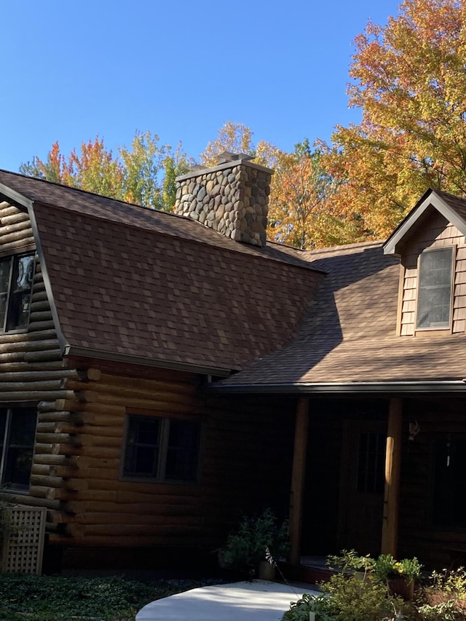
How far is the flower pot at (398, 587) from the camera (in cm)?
961.7
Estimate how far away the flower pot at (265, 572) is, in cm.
1306.2
